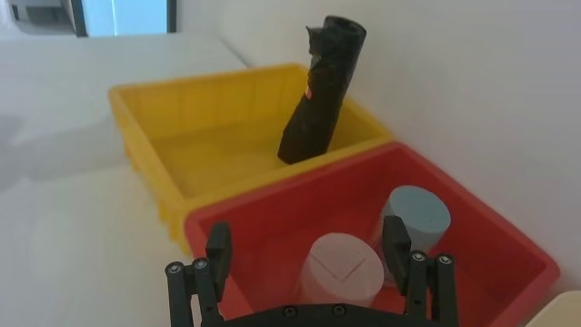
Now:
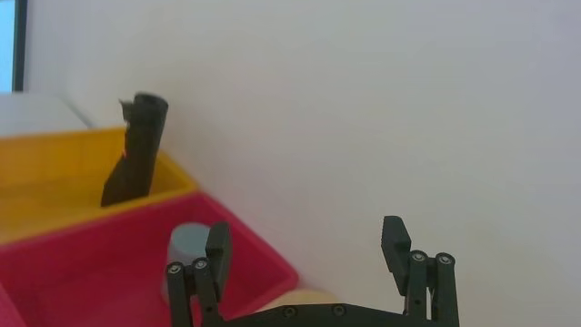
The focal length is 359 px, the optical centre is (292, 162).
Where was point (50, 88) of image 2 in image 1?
[205, 28]
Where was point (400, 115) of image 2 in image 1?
out of view
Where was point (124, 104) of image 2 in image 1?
[312, 31]
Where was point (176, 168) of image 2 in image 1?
[362, 113]
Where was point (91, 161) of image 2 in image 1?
[262, 104]
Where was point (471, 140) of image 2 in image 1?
out of view
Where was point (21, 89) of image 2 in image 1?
[174, 31]
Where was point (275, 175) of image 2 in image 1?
[528, 123]
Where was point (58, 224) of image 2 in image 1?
[256, 181]
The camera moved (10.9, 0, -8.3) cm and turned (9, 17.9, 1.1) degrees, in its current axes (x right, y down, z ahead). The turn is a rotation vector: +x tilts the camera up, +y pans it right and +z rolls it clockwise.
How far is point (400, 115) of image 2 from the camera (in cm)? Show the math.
Match in image 1: out of view, so can't triangulate
Estimated depth ≈ 30.9 cm
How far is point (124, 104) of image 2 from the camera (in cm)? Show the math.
Match in image 1: (312, 31)
Lens distortion: small
Corrected for the turn = (312, 31) rotated by (-9, -17.9, -1.1) degrees = (197, 90)
Shift in x = 197 - 124 = 73 px
Pixels from centre = 197 - 292 = -95 px
Depth = (focal length · move right - pixels from centre · move ahead) / shift = (359 · 10.9 - (-95) · (-8.3)) / 73 = (3913.1 - 788.5) / 73 = 3124.6 / 73 = 42.8 cm
